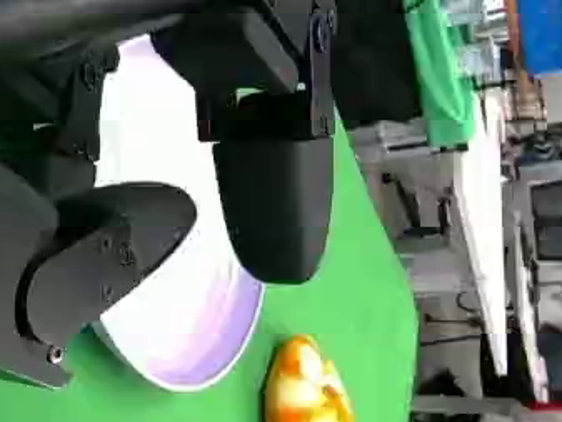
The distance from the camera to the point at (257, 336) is 47.8 cm.
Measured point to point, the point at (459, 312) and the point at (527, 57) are 251.0 cm apart.
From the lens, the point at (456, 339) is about 332.1 cm away.
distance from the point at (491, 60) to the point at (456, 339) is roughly 249.2 cm
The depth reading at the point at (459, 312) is 338.9 cm.
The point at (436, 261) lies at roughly 132.8 cm from the camera.
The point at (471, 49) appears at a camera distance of 102.5 cm.
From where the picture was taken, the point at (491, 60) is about 104.4 cm away.
